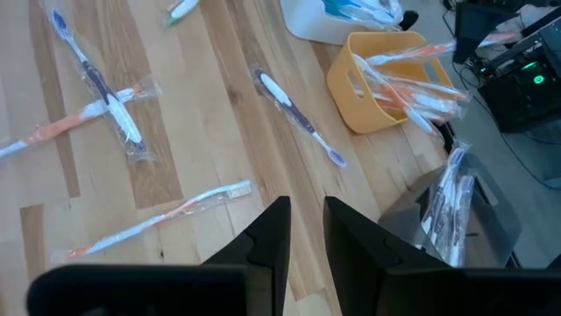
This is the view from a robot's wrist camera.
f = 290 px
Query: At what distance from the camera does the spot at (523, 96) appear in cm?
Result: 236.4
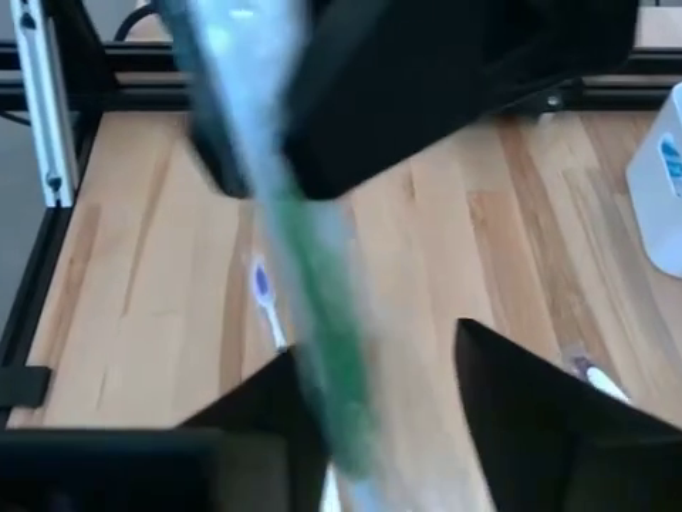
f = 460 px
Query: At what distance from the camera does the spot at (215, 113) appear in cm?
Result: 5.2
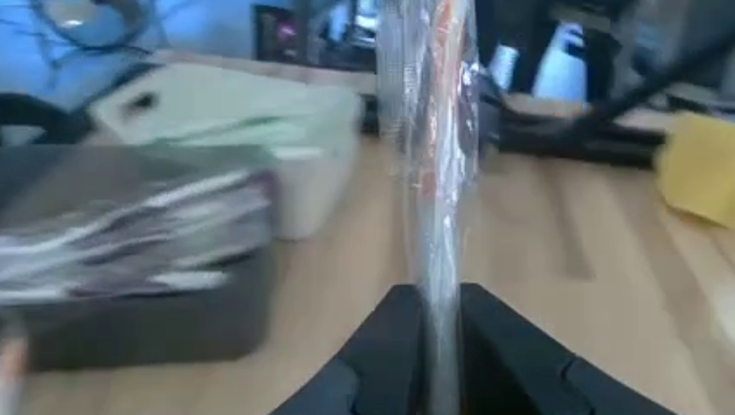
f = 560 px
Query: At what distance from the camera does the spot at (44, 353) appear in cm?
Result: 32.3
